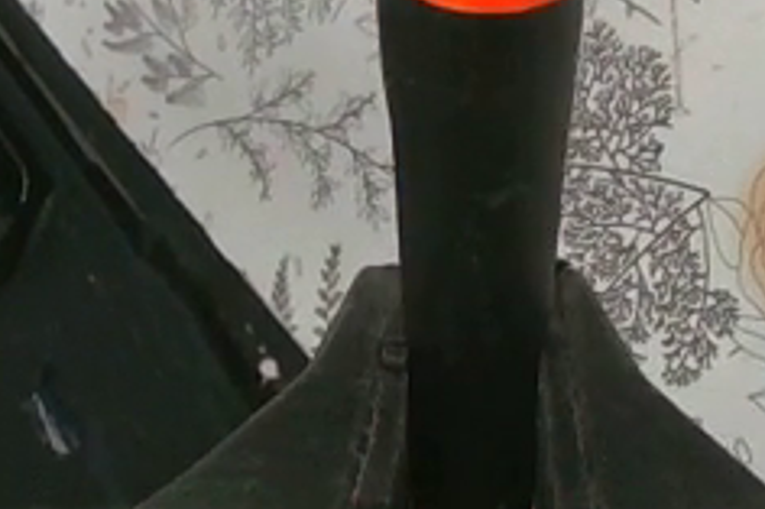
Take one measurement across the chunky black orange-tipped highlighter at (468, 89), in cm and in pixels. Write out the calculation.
Real size ≈ 1.4 cm
Edges: (387, 89), (572, 89)
Size in the image = 572 - 387 = 185 px
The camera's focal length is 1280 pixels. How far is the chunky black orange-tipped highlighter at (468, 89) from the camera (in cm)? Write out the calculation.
Depth = focal length * real size / size in the image = 1280 * 1.4 / 185 = 9.7 cm
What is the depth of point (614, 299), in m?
0.27
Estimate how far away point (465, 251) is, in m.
0.11
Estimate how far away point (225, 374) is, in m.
0.36
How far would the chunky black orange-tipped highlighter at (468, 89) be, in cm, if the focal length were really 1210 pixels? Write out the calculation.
Depth = focal length * real size / size in the image = 1210 * 1.4 / 185 = 9.2 cm
